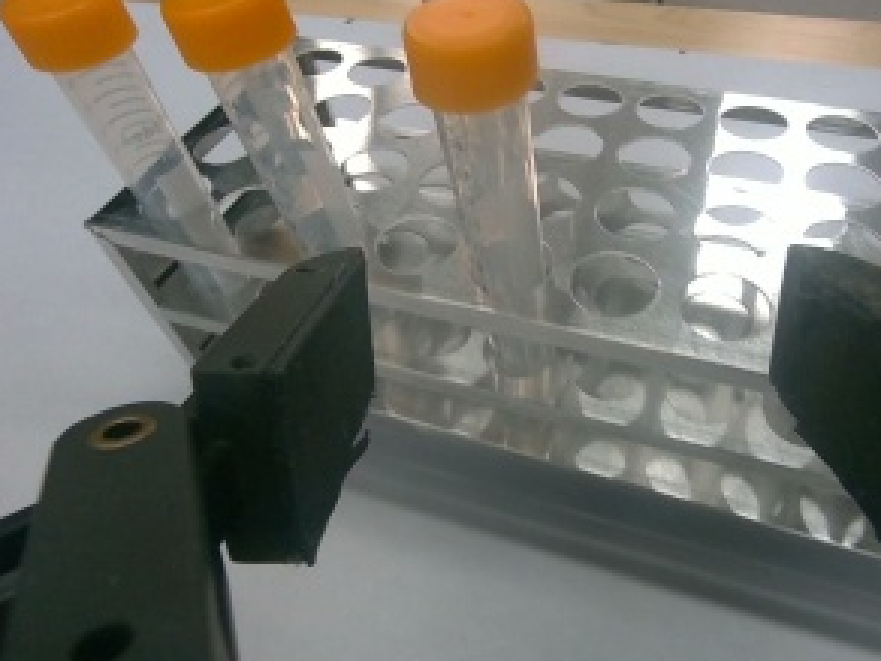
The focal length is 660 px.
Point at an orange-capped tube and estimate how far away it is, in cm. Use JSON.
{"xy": [469, 31], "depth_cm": 10.2}
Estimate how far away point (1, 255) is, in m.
0.268
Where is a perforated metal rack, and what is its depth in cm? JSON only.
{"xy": [698, 179], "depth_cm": 16.3}
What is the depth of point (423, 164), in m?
0.173
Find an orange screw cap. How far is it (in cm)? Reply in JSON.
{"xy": [227, 19], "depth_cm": 11.1}
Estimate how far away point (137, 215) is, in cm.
16.6
